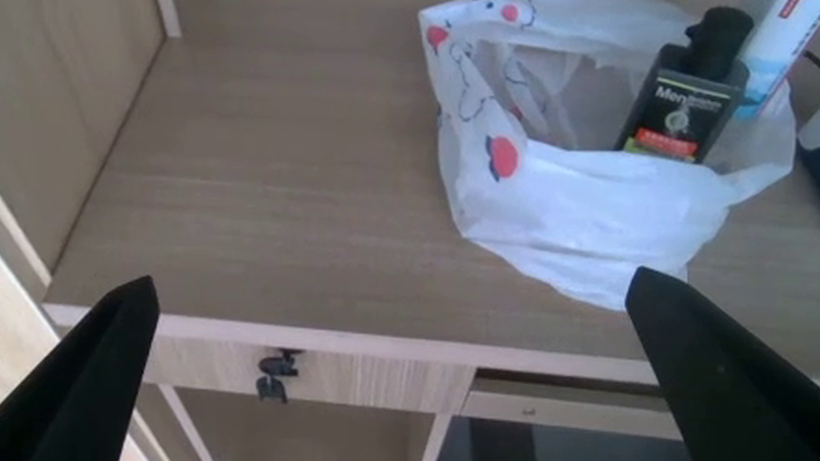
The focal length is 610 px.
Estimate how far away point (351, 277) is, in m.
0.429
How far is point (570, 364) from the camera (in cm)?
40.3
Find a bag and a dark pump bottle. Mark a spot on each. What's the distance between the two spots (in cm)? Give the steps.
Bag: at (585, 212), depth ≈ 36.9 cm
Dark pump bottle: at (691, 93), depth ≈ 41.4 cm
Difference across the image ≈ 12.9 cm
Depth difference = 41.4 − 36.9 = 4.5 cm
Total distance = √(difference across the image² + depth difference²) = √(12.9² + 4.5²) = 13.7 cm
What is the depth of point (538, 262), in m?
0.405
